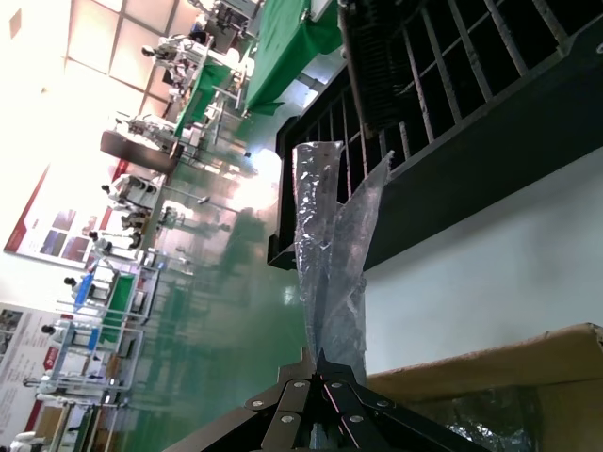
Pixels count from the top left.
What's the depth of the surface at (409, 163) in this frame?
43.7cm
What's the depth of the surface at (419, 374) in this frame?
34.0cm
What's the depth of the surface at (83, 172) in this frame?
695.3cm
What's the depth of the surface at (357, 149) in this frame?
61.3cm
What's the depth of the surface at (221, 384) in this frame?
301.8cm
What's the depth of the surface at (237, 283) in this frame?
343.5cm
